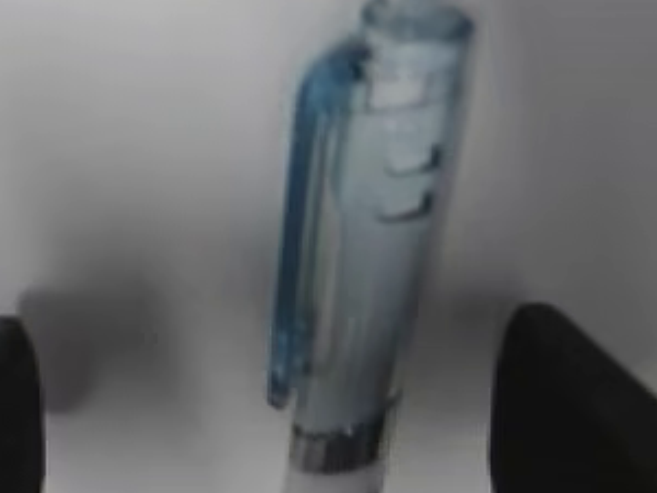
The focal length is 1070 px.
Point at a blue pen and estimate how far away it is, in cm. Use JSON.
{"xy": [377, 119], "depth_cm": 11.0}
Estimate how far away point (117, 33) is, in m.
0.107
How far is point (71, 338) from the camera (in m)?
0.124
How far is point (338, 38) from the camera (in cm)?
10.7
